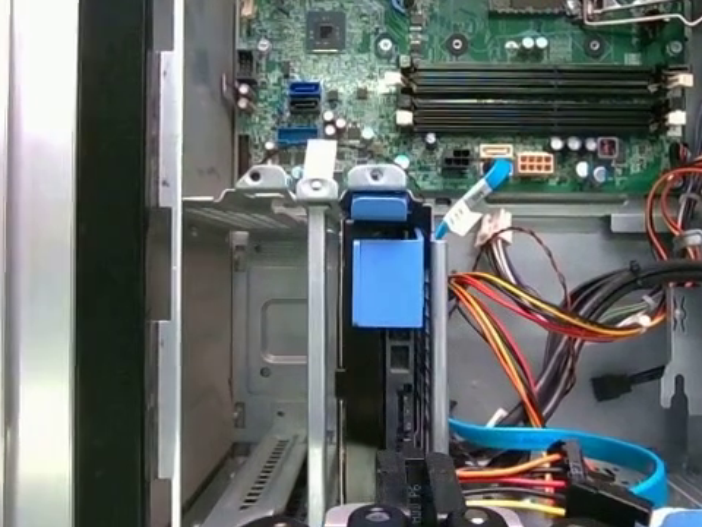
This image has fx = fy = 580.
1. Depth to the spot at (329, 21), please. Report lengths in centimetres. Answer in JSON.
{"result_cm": 31.5}
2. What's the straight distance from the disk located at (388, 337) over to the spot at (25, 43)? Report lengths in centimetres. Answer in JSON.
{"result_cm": 30.3}
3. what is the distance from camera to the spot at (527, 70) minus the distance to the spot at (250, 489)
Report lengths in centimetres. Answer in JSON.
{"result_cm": 6.5}
